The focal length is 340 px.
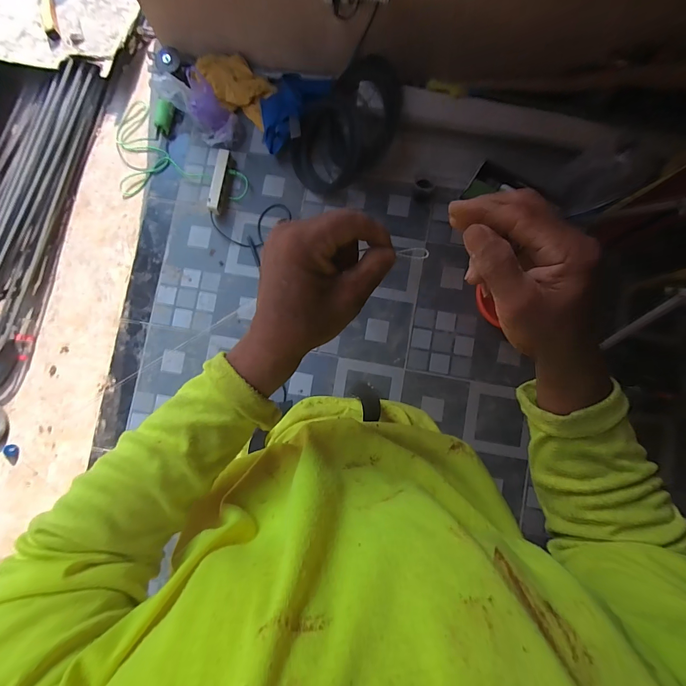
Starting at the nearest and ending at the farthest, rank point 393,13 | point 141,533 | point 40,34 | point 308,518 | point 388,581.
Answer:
point 388,581
point 308,518
point 141,533
point 393,13
point 40,34

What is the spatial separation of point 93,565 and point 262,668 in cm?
15.2

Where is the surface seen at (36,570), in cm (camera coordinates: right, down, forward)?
(-18.1, 13.5, 20.1)

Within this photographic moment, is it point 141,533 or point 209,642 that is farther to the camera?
point 141,533

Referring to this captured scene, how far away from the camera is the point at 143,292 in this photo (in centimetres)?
125.2

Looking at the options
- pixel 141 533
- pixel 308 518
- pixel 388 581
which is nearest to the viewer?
pixel 388 581

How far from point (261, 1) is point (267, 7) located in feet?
0.07

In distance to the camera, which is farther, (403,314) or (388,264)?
(403,314)

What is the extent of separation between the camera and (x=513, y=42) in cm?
101.3

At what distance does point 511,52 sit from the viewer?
1.03 metres

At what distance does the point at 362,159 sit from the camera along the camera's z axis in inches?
43.79

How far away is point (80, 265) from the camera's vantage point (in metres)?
1.29

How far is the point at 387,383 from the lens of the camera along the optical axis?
4.066 ft

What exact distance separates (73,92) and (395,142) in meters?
1.21

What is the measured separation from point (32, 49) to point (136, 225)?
66.6 centimetres

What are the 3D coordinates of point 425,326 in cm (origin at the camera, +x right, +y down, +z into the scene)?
(30.4, -6.2, 124.8)

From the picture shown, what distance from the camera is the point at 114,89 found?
4.226 feet

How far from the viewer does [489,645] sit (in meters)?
0.14

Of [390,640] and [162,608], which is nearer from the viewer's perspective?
[390,640]

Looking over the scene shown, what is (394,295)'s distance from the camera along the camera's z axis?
124.4 cm

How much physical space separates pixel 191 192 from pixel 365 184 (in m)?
0.65

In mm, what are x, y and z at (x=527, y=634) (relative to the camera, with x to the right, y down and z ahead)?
(77, 122, 142)

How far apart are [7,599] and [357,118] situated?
48.08 inches
